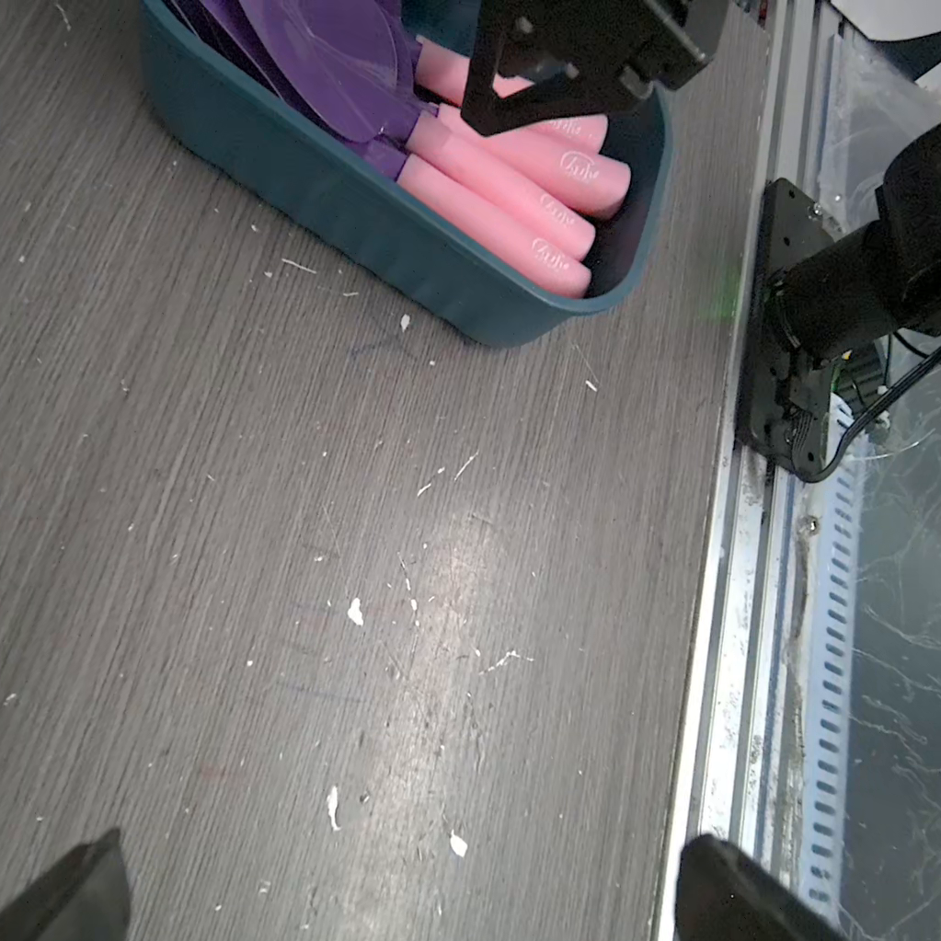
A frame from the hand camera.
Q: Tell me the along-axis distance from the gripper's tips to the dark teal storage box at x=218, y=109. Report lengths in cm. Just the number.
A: 22.5
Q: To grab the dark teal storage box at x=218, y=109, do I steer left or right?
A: left
